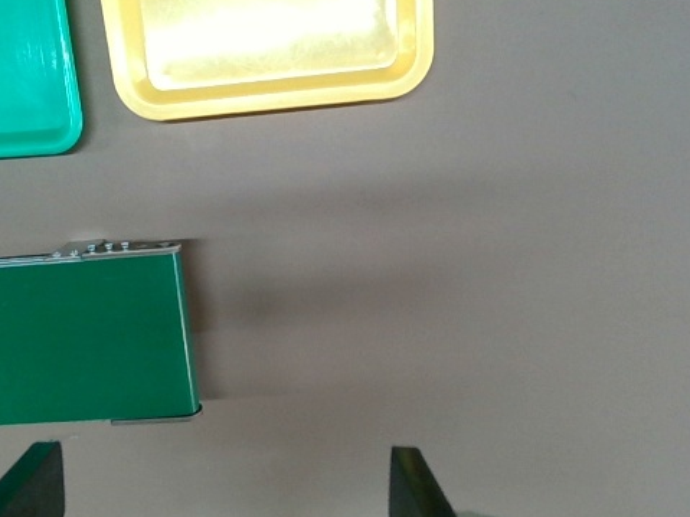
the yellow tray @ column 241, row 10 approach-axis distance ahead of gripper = 13 inches.
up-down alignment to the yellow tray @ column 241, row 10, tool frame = Up 9 inches.
